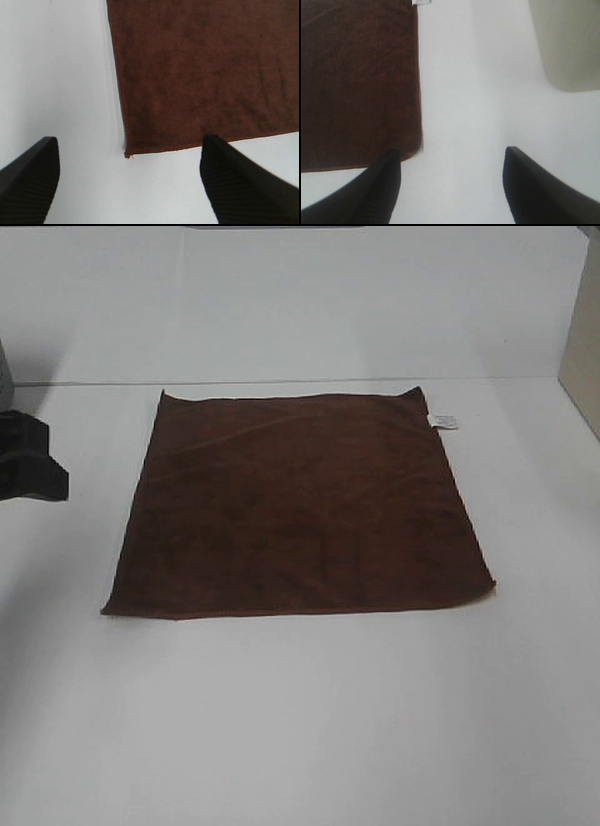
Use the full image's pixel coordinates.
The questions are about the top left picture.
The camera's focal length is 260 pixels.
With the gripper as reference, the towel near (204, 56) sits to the right.
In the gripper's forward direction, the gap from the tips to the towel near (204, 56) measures 19 cm.
